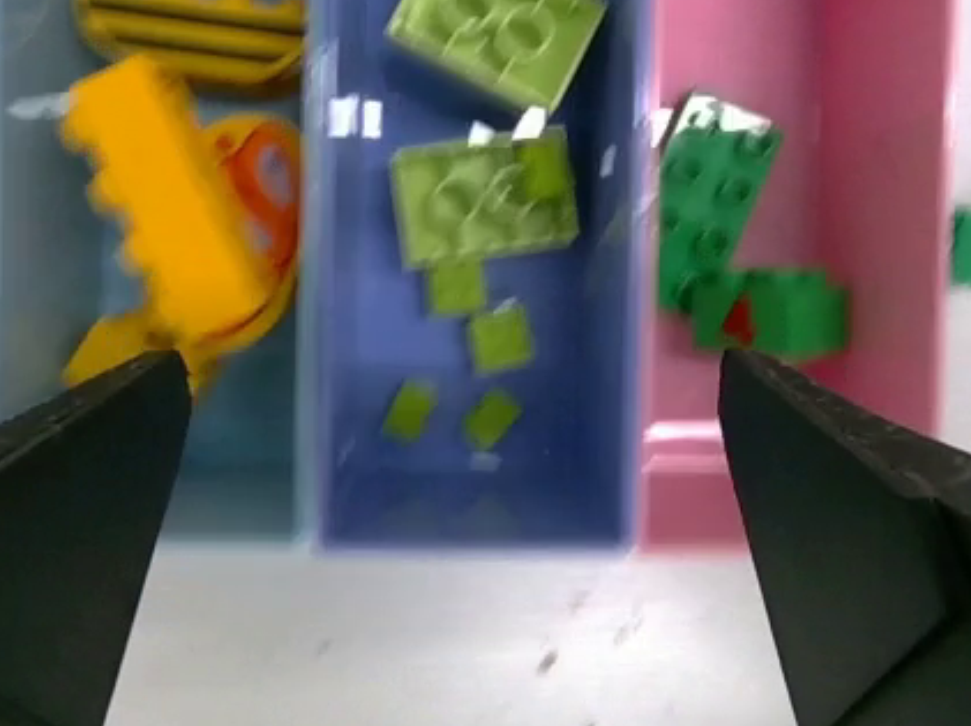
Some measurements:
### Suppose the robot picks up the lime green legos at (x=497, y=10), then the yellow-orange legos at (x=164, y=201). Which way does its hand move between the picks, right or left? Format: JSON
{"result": "left"}

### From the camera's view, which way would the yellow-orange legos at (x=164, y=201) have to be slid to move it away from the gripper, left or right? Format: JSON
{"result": "left"}

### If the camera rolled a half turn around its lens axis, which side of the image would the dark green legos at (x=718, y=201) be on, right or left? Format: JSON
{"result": "left"}

